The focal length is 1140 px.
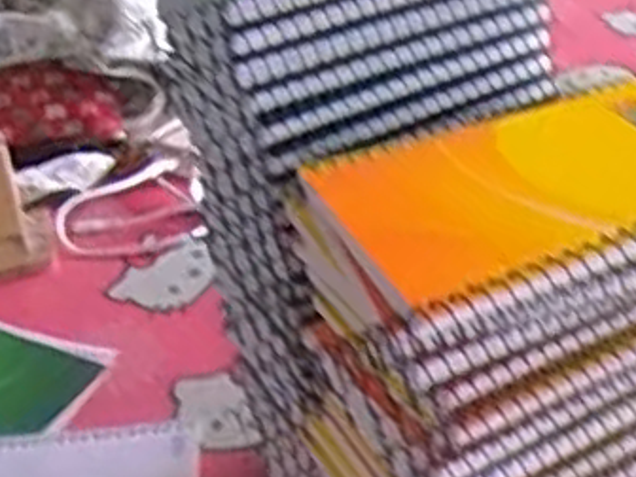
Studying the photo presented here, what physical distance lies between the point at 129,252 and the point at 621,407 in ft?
1.553

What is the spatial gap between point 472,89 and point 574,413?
5.64 inches

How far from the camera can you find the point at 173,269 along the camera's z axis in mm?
750

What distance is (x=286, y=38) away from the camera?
0.390 metres

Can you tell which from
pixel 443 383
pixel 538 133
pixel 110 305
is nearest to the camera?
pixel 443 383

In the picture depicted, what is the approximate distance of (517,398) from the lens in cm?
34.2

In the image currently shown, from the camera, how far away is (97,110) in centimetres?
89.1

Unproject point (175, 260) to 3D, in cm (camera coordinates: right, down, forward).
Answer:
(-9.4, 1.4, 76.1)

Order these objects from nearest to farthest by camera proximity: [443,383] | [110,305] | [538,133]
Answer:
[443,383] → [538,133] → [110,305]

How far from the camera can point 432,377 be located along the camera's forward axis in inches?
12.88

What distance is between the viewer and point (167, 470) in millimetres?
605

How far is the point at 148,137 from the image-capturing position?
88.6 centimetres

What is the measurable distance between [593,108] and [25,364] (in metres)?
0.422

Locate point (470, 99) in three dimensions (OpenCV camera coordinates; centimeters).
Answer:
(6.0, -5.4, 44.3)

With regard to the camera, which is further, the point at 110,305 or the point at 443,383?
the point at 110,305

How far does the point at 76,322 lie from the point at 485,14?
0.391m

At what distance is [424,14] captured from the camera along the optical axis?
412 millimetres

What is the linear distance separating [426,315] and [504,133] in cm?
9.2

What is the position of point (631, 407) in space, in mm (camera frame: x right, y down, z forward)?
(101, 54, 366)

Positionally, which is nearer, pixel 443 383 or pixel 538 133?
pixel 443 383

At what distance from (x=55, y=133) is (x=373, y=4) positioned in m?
0.538

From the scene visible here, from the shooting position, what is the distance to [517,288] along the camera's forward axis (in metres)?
0.317
